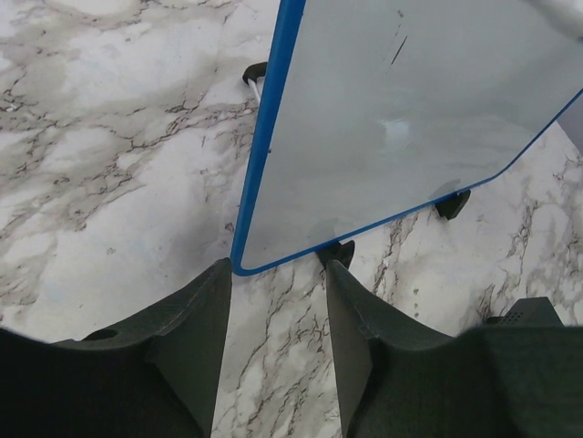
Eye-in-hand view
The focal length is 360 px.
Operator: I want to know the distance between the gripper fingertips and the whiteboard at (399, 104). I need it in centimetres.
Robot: 9.3 cm
